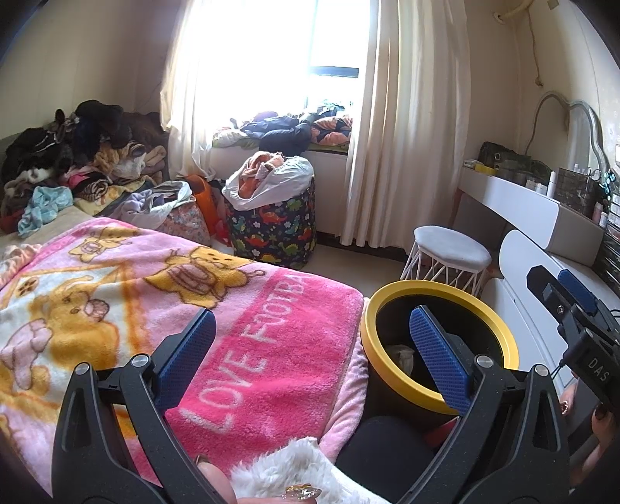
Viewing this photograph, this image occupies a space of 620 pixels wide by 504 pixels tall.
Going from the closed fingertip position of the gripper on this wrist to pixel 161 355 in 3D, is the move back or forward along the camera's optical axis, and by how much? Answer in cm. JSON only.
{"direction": "back", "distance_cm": 6.2}

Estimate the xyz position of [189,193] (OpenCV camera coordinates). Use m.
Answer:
(-0.779, -0.343, 1.375)

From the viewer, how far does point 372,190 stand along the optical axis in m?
1.306

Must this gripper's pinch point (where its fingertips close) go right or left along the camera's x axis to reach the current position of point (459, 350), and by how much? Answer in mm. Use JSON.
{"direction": "right", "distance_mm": 58}

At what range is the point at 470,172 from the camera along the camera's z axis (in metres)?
1.062

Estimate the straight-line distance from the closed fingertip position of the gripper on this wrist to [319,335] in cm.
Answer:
20.6

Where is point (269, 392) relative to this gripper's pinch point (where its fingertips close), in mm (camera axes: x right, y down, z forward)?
(-43, 121, 88)

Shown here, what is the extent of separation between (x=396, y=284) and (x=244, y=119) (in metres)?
2.010

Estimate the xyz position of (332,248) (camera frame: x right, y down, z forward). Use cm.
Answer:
(15.1, 1.2, 163.1)

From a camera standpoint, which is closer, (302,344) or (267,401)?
(267,401)

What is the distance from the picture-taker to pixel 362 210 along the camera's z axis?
1.365 m

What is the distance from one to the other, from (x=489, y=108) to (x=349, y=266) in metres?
1.393

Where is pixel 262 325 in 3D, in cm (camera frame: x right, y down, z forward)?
(-6.8, 11.2, 32.1)

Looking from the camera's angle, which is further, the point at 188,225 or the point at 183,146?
the point at 183,146

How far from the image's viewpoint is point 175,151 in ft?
4.918

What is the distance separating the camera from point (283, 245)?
1288mm

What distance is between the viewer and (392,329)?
415 mm

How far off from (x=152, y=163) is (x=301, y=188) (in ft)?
3.895

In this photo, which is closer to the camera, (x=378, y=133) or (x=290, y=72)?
(x=378, y=133)

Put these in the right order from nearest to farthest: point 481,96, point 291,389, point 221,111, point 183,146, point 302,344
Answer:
point 291,389
point 302,344
point 481,96
point 183,146
point 221,111

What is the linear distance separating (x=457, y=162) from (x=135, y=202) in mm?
1865

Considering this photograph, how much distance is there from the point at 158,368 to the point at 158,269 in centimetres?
40.4

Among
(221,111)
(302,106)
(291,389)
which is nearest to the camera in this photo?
(291,389)

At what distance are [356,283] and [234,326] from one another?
3.488 feet

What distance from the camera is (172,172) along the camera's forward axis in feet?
5.104

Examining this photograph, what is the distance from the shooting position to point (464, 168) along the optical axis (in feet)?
3.777

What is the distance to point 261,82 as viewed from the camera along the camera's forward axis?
1957 millimetres
